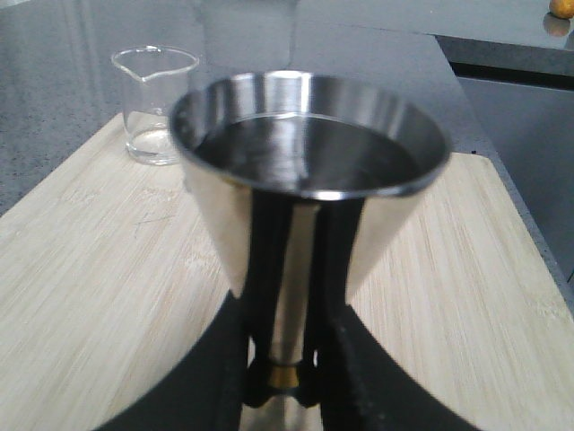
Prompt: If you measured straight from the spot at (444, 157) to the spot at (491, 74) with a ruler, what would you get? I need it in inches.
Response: 29.3 inches

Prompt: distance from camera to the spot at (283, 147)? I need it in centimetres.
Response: 10.3 centimetres

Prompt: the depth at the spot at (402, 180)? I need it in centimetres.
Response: 9.4 centimetres

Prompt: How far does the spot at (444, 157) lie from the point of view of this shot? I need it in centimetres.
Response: 7.9 centimetres

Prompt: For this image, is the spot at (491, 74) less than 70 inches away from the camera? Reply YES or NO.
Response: YES

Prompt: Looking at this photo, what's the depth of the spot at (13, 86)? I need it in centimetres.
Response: 40.1 centimetres

